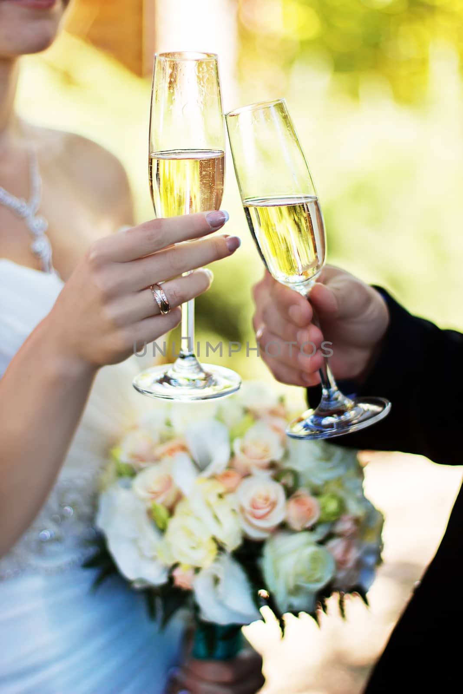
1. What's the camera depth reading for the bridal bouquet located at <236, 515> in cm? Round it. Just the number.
77
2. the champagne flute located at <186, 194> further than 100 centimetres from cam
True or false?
false
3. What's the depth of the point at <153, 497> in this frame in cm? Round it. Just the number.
79
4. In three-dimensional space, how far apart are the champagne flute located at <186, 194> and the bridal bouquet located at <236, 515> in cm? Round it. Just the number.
24
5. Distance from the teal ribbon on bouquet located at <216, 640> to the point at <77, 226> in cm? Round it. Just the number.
49
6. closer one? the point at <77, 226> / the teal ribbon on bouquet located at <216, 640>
teal ribbon on bouquet located at <216, 640>
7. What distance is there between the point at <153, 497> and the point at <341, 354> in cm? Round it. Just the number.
22
